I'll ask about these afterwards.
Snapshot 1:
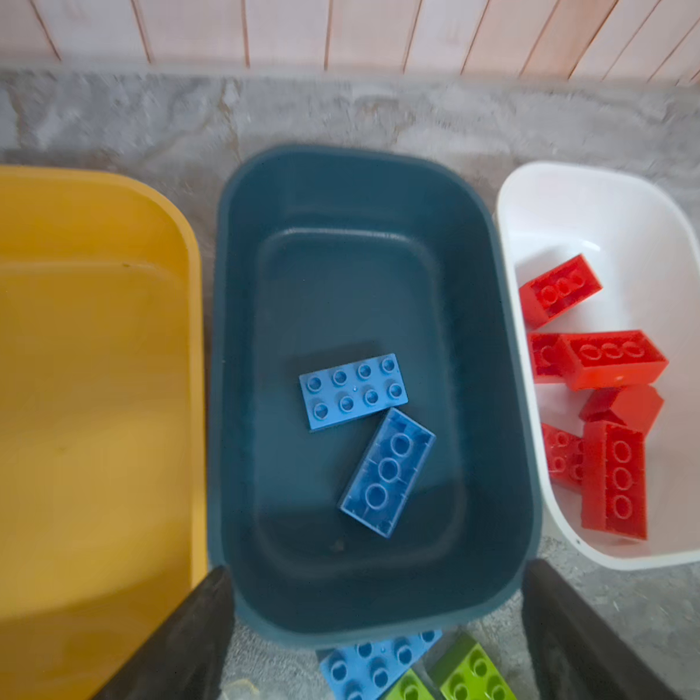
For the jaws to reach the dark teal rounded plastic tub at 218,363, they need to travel 7.4 centimeters to the left, 0.3 centimeters up and 10.5 centimeters forward.
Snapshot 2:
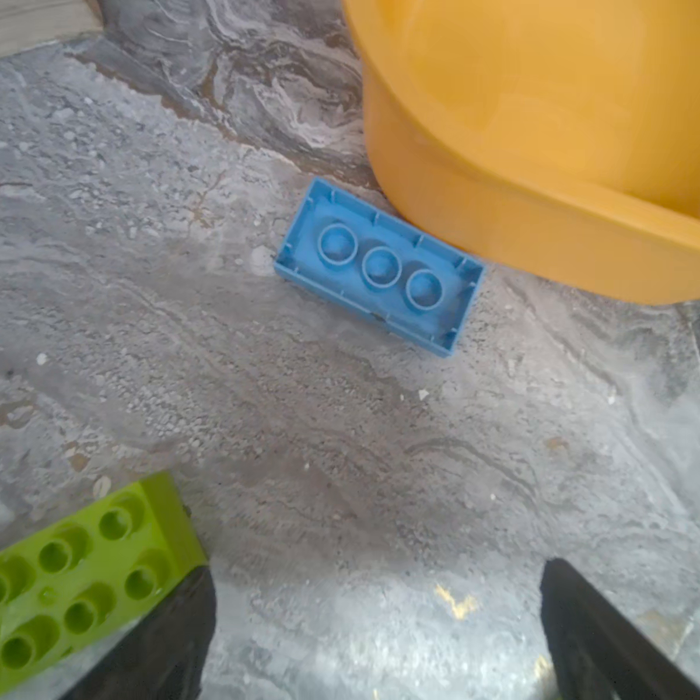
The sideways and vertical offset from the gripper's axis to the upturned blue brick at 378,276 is 0.2 centimeters to the right and 5.1 centimeters up.
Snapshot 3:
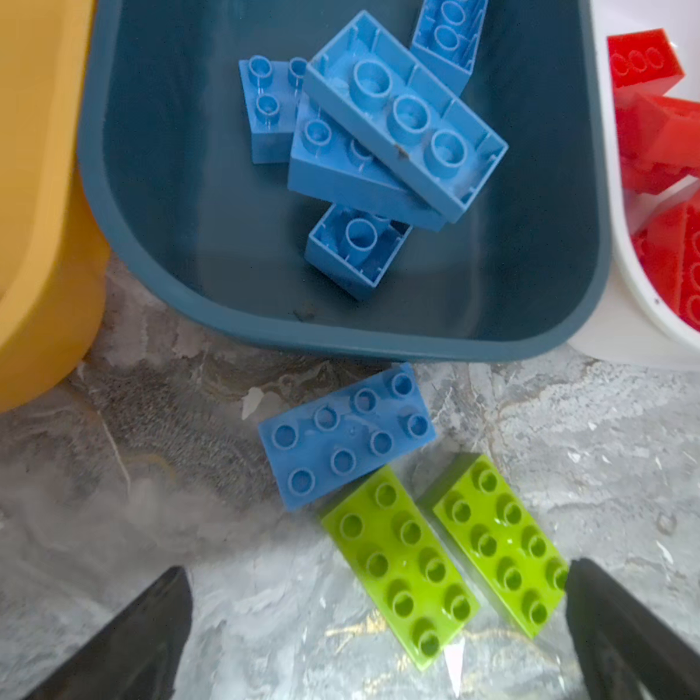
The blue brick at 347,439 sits 6.0 centimeters from the gripper's fingertips.
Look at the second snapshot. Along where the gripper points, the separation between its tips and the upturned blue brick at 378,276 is 7.1 centimeters.
